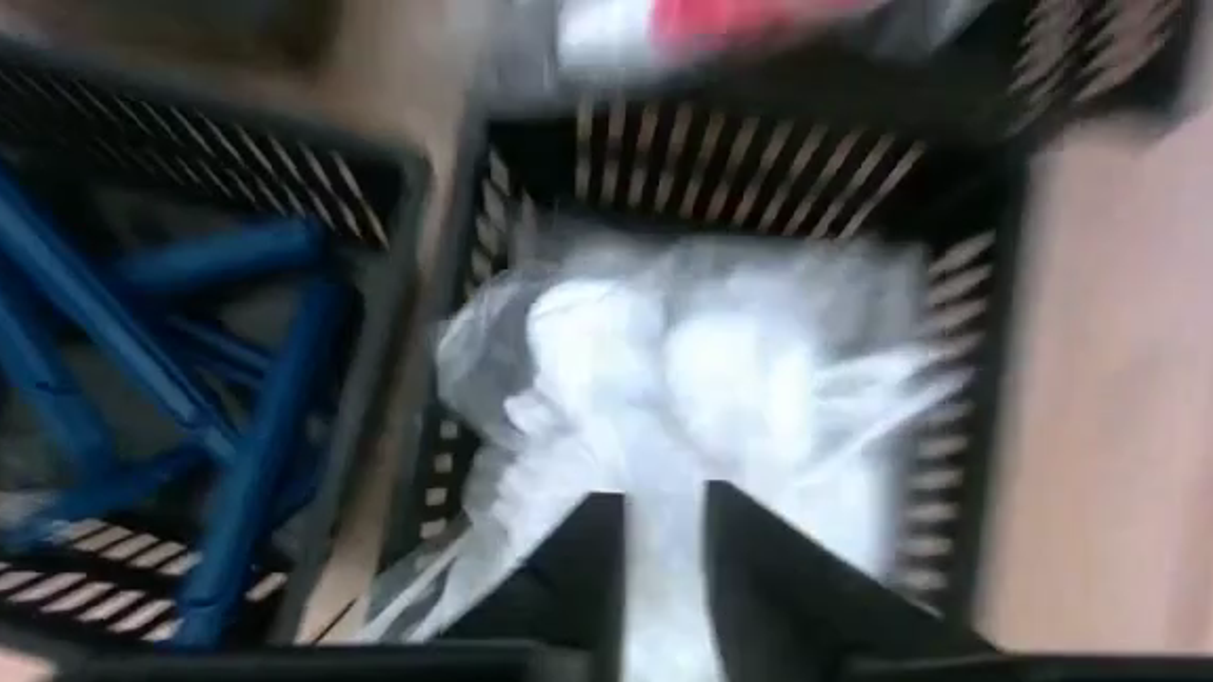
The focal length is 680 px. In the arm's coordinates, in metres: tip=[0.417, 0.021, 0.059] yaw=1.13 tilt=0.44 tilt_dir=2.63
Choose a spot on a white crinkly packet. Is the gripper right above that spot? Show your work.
White crinkly packet: at (653, 535)
Spot straight below the gripper: (659, 503)
Gap right in the picture ≈ -0.002 m
Gap up in the picture ≈ -0.005 m
Picture right, in the arm's axes = (cos(yaw), sin(yaw)) = (cos(1.13), sin(1.13)) = (0.427, 0.904)
Picture up, in the arm's axes = (-sin(yaw), cos(yaw)) = (-0.904, 0.427)
Move = gap right × picture right + gap up × picture up = -0.002 × (0.427, 0.904) + (-0.005) × (-0.904, 0.427) = (0.004, -0.004) m
New position = tip + move = (0.417, 0.021) + (0.004, -0.004) = (0.421, 0.017) m
Length of the move = √(0.004² + (-0.004)²) = 0.006 m
Lined up (within 0.02 m)? 0.006 < 0.02, so yes
